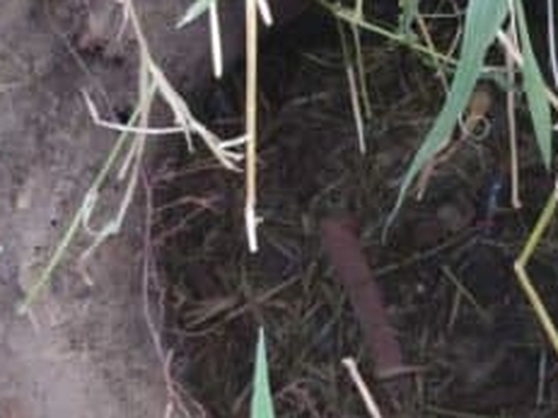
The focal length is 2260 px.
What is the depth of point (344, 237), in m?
1.268
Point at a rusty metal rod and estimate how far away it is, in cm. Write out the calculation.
Location: (363, 295)
Endpoints: (332, 218), (397, 378)
Apparent size = sqrt((397 - 332)**2 + (378 - 218)**2) = 173 px
Physical size ~ 9.6 cm
Distance from the camera = focal length * physical size / apparent size = 2260 * 9.6 / 173 = 125.4 cm
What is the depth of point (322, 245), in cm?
128.3
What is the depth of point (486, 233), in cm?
128.7
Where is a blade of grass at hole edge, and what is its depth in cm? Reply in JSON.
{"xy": [474, 25], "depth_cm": 93.0}
